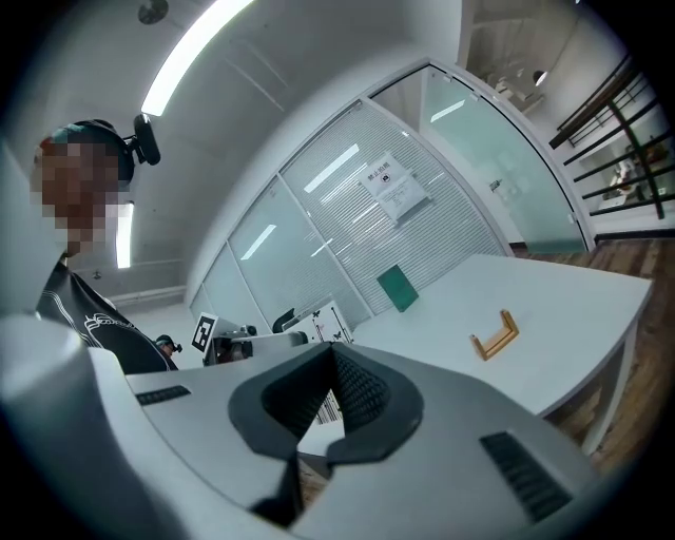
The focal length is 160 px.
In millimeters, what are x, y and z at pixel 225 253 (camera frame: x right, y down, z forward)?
(-1490, -169, 1883)

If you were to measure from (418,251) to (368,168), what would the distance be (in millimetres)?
742

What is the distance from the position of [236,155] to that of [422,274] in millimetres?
2592

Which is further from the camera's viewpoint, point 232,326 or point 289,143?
point 289,143

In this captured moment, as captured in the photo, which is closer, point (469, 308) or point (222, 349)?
point (222, 349)

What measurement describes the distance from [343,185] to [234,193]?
4.889 feet

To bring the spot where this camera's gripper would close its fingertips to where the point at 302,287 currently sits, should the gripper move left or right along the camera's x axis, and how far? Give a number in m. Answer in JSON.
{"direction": "left", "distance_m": 0.312}

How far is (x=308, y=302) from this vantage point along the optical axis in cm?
144.0

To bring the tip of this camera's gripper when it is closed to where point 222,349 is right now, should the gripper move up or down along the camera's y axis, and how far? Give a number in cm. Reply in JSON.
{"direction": "down", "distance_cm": 7.0}

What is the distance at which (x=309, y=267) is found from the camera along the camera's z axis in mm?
1401

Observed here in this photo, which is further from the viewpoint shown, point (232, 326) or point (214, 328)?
point (232, 326)

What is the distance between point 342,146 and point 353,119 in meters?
0.299

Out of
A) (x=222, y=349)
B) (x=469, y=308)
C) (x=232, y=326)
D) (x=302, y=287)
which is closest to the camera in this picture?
(x=222, y=349)

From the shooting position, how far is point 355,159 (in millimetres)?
1164

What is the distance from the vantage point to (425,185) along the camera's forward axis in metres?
0.996

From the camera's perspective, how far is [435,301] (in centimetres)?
72.4

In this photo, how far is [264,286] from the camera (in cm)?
163.7

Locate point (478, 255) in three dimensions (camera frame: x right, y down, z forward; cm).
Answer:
(85.2, -6.3, 77.6)

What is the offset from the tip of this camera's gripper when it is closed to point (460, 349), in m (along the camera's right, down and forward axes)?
(0.339, 0.171, 0.231)

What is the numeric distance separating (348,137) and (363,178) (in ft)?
1.464

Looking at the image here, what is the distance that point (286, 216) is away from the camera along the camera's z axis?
4.772 ft

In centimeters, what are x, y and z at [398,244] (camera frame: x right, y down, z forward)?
(44.6, -16.1, 111.1)

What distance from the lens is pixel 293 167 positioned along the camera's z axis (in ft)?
4.552

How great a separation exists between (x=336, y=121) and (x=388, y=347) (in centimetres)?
180.1

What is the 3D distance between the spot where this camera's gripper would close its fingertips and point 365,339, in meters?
0.895

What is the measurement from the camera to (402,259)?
3.642 feet

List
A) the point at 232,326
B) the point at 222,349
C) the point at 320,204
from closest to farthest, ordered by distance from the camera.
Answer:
the point at 222,349, the point at 232,326, the point at 320,204
